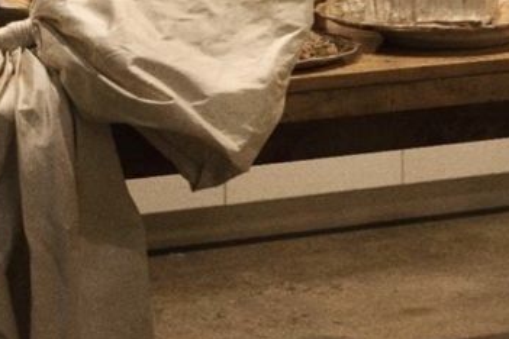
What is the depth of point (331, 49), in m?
2.470
